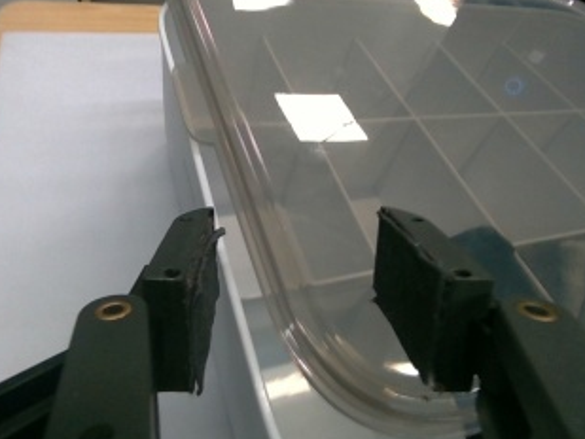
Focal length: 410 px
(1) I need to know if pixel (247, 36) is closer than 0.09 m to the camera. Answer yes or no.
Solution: No
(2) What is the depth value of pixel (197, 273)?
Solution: Around 0.077 m
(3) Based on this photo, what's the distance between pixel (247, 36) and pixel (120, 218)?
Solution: Around 0.115 m
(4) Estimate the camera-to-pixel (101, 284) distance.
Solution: Around 0.179 m
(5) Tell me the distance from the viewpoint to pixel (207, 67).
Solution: Around 0.163 m
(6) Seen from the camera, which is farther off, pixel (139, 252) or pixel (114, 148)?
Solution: Pixel (114, 148)
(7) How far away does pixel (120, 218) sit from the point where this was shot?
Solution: Around 0.203 m
